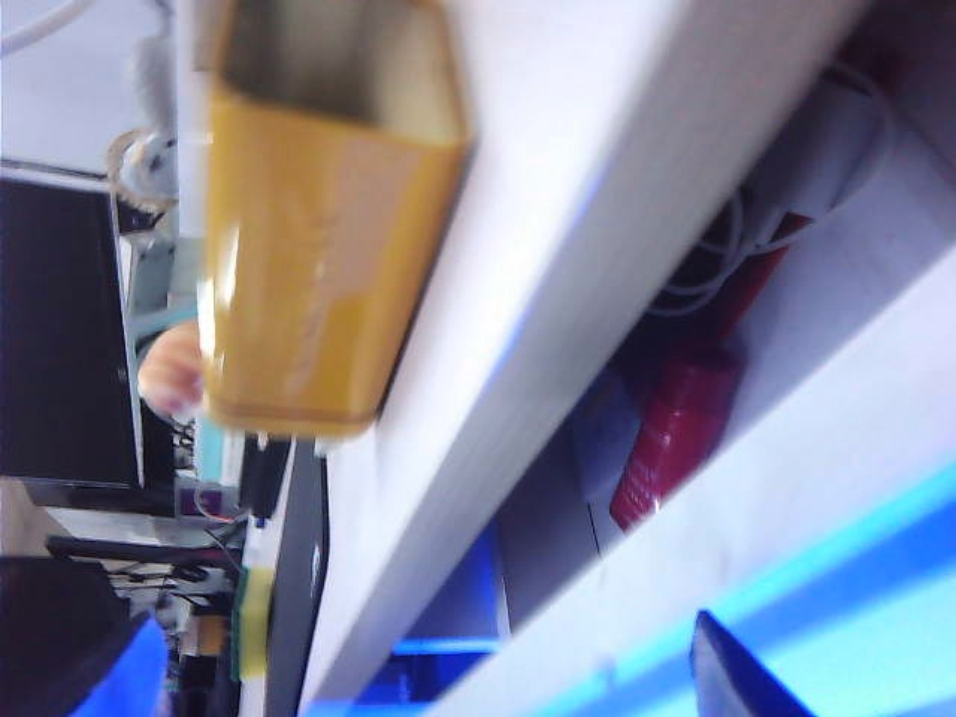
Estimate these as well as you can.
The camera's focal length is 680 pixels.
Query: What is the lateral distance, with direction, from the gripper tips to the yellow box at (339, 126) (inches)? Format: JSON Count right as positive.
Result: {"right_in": -0.9}
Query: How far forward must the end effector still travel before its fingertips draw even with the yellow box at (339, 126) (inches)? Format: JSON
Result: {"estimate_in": 3.3}
